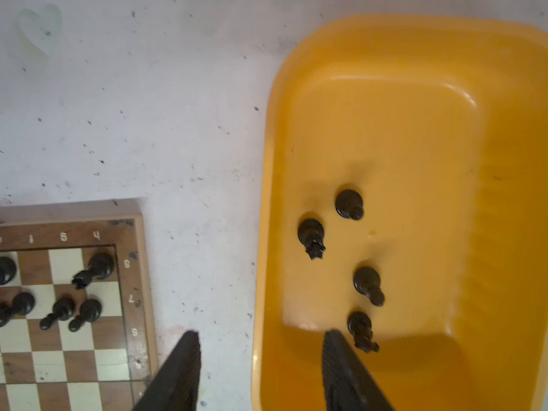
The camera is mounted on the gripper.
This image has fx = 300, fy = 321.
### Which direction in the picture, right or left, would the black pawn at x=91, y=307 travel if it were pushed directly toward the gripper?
right

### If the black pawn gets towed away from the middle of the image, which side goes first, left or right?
left

